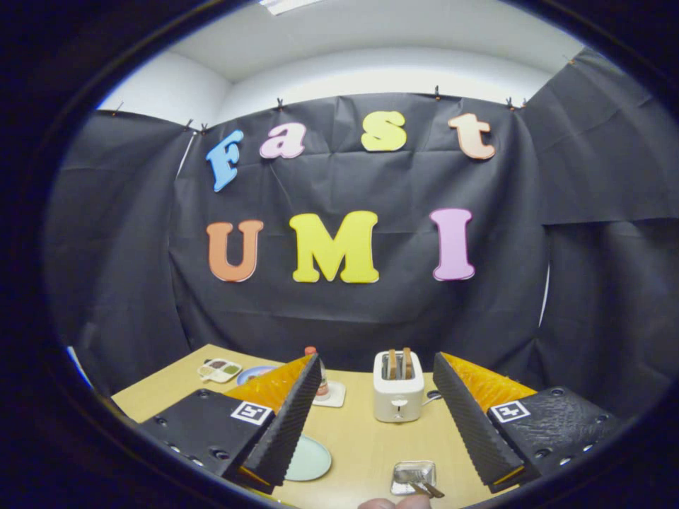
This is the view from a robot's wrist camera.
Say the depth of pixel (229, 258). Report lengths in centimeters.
95.9 centimeters.
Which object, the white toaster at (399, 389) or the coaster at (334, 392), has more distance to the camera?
The coaster.
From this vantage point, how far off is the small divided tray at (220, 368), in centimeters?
67.6 centimeters.
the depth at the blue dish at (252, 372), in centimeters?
67.0 centimeters.
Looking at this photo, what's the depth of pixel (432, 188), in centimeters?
78.3 centimeters.
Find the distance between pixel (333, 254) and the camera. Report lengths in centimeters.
87.0 centimeters.
